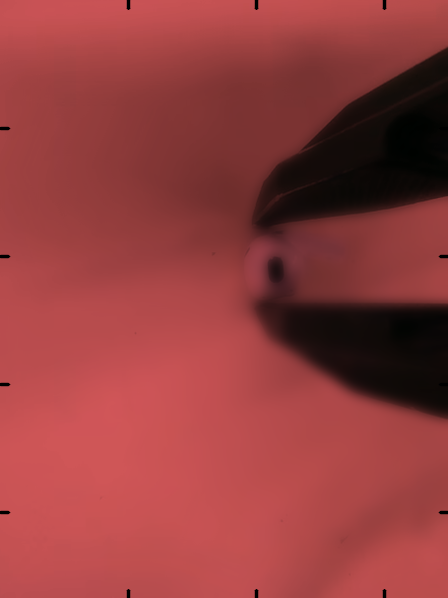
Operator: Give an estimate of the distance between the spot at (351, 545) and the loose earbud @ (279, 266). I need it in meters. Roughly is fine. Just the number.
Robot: 0.10
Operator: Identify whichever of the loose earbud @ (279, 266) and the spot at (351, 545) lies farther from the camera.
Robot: spot at (351, 545)
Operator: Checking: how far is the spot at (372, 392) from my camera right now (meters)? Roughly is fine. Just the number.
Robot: 0.06
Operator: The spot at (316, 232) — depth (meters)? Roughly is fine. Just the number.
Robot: 0.11
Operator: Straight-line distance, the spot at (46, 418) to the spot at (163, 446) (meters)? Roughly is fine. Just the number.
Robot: 0.03
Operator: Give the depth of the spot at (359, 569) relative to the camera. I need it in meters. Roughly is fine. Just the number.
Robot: 0.13
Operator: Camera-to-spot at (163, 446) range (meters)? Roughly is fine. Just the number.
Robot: 0.10
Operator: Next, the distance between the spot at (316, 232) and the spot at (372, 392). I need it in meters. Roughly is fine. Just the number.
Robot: 0.06
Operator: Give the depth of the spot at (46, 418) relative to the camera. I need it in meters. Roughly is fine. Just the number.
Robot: 0.09
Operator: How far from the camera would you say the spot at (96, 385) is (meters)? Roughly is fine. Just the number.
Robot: 0.09
